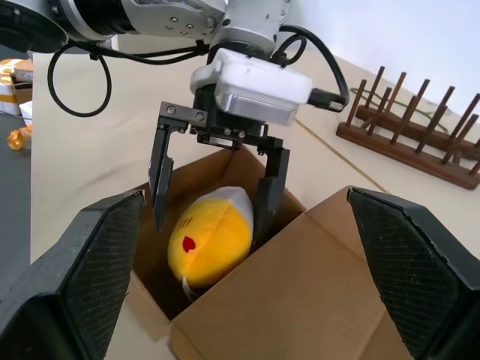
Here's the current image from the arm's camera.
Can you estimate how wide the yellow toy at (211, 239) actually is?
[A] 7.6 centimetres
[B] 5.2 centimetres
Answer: [A]
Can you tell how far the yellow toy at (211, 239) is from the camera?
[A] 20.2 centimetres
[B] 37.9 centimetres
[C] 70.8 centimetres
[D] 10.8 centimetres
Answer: [A]
